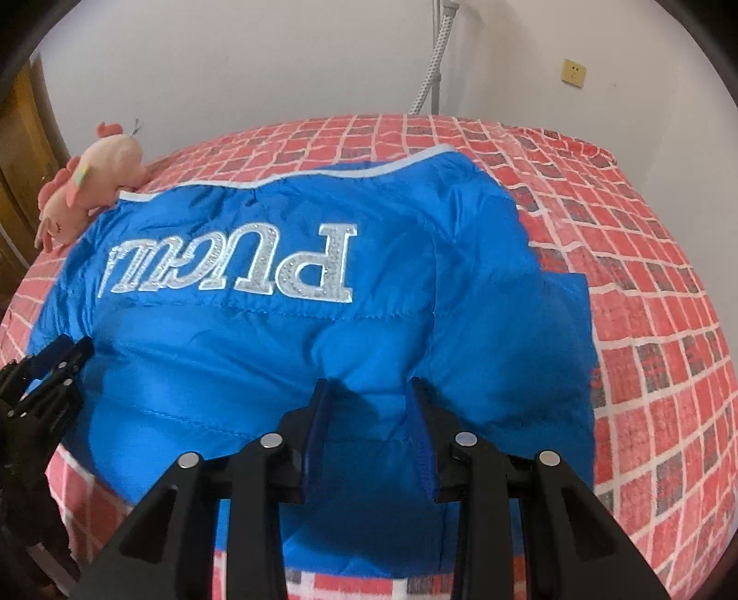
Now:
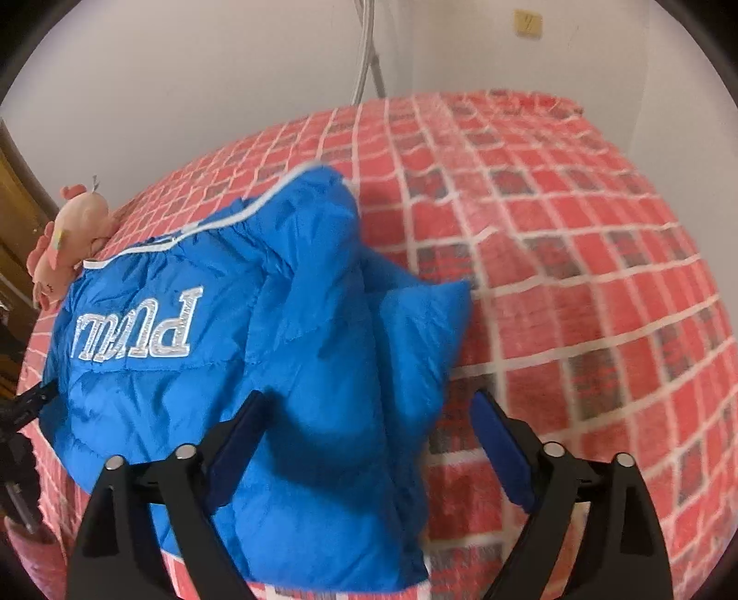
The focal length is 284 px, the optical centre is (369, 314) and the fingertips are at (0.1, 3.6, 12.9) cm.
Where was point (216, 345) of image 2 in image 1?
[401, 292]
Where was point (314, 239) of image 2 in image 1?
[479, 211]
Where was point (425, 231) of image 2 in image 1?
[528, 234]
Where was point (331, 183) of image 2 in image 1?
[476, 170]
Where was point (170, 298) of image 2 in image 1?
[301, 228]
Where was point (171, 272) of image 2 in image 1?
[283, 204]
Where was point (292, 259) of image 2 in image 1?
[450, 226]
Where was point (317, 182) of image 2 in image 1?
[461, 163]
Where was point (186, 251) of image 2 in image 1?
[299, 188]
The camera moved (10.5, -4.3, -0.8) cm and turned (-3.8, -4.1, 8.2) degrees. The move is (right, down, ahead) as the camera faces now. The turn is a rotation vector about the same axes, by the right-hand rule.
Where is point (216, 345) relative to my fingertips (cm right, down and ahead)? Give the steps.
Match in image 1: (401, 292)
Lens distortion: too large to triangulate
Depth ≈ 13.9 cm
Right of the camera ≈ -8.4 cm
Down from the camera ≈ 1.7 cm
From the fingertips = (right, down, depth) − fingertips = (-8.4, 1.7, 13.9) − (0.1, 3.6, 12.9) = (-8.5, -1.9, 1.0) cm
Is that point where the fingertips would close? no
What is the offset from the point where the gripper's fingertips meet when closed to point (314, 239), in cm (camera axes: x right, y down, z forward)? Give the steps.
Match in image 1: (479, 211)
Lens distortion: too large to triangulate
Depth ≈ 15.4 cm
Right of the camera ≈ -3.1 cm
Down from the camera ≈ -4.2 cm
From the fingertips = (right, down, depth) − fingertips = (-3.1, -4.2, 15.4) − (0.1, 3.6, 12.9) = (-3.2, -7.8, 2.5) cm
Is that point where the fingertips would close? no
